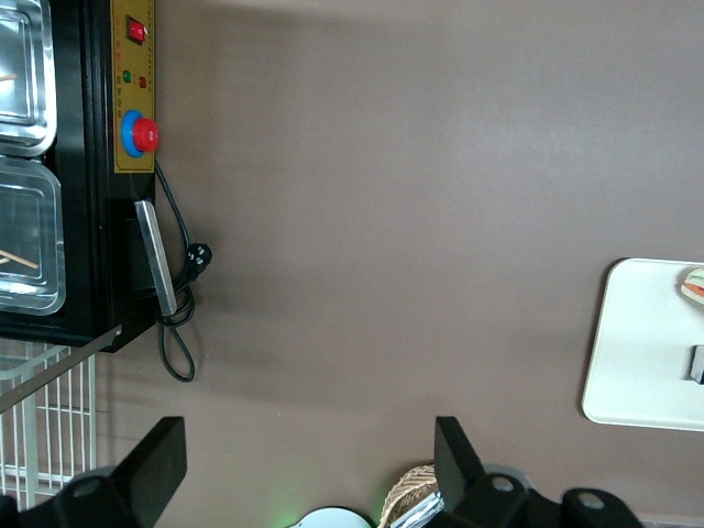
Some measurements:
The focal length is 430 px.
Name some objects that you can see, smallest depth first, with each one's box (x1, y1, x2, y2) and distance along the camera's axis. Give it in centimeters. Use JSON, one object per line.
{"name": "clear plastic container", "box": [0, 158, 66, 316], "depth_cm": 49.2}
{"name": "white tray", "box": [583, 258, 704, 431], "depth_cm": 60.4}
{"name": "wicker basket", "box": [378, 465, 438, 528], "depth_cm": 63.1}
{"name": "white wire basket", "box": [0, 340, 97, 510], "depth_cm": 69.8}

